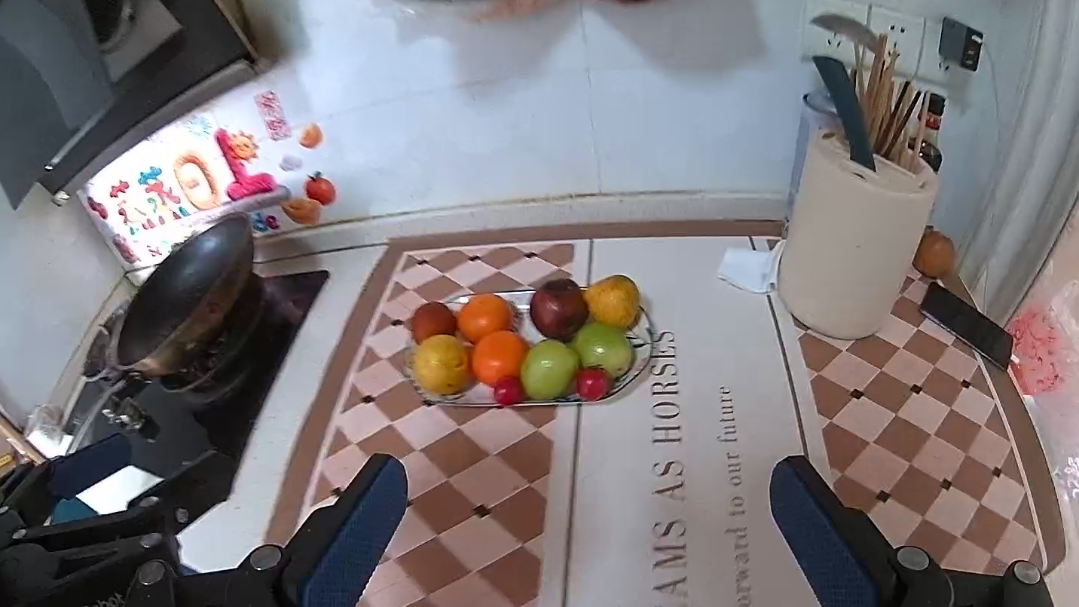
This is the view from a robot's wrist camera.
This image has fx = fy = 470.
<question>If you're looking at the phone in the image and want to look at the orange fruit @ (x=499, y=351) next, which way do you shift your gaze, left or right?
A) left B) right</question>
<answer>A</answer>
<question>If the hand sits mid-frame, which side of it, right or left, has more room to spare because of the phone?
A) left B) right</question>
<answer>A</answer>
